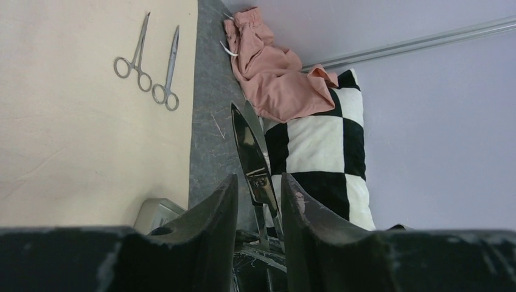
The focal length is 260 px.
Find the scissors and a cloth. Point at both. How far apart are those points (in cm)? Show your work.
Scissors: at (131, 65), depth ~ 36.4 cm
Cloth: at (287, 93), depth ~ 68.6 cm
Gap in the image plane ~ 24.9 cm
Depth gap = 68.6 - 36.4 = 32.2 cm
Total distance = sqrt(gap in the image plane**2 + depth gap**2) = sqrt(24.9**2 + 32.2**2) = 40.7 cm
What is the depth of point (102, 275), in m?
0.031
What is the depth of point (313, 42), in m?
0.821
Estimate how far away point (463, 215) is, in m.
0.679
